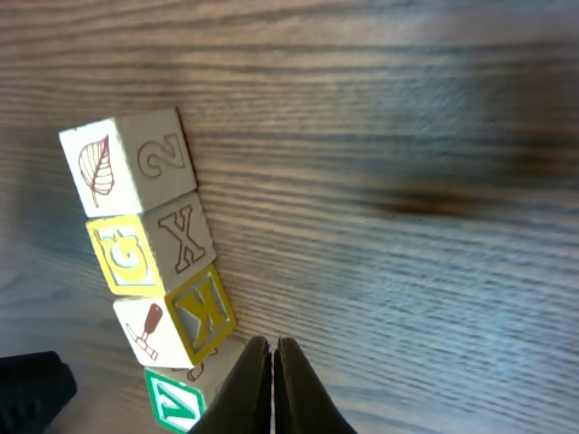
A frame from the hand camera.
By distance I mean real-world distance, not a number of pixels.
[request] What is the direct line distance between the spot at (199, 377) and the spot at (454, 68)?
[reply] Roughly 132mm in a straight line.
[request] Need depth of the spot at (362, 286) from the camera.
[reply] 130mm from the camera.
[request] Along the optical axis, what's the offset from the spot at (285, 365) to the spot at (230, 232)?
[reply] It's 71mm farther away.
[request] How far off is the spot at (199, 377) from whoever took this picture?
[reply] 146mm.
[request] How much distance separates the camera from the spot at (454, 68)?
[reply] About 97mm from the camera.
